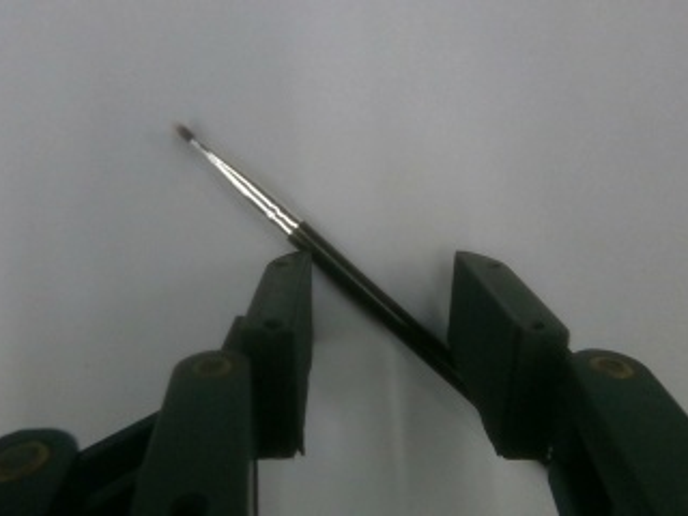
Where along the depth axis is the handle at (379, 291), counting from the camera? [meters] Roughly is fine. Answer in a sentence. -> The distance from the camera to the handle at (379, 291) is 0.11 meters.
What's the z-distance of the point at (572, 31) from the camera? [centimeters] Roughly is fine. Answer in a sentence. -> In camera coordinates, the point at (572, 31) has a depth of 12 centimeters.
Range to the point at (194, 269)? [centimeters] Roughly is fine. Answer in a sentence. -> From the lens, the point at (194, 269) is about 11 centimeters away.
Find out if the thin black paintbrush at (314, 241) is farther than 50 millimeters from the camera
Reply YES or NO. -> YES
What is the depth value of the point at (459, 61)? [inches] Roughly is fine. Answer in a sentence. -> In camera coordinates, the point at (459, 61) has a depth of 5 inches.
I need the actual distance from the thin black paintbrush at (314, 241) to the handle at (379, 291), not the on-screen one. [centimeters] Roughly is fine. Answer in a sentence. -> Going straight from the thin black paintbrush at (314, 241) to the handle at (379, 291) covers 2 centimeters.
